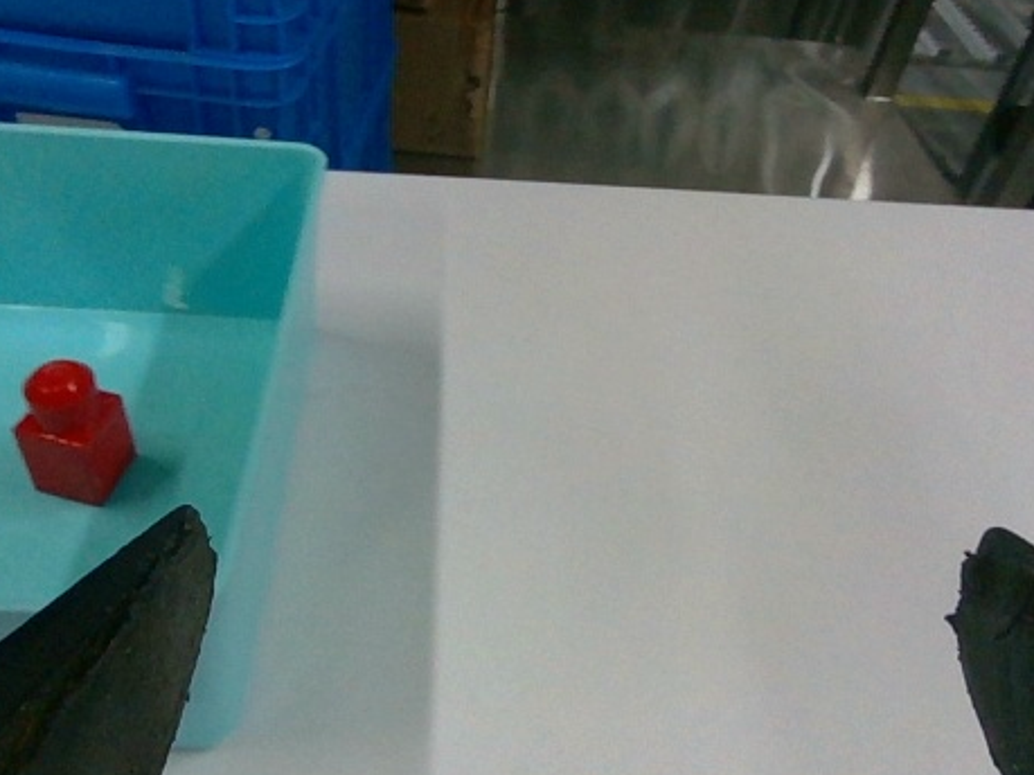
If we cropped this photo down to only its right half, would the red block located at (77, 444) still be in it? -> no
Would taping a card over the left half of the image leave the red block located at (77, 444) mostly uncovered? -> no
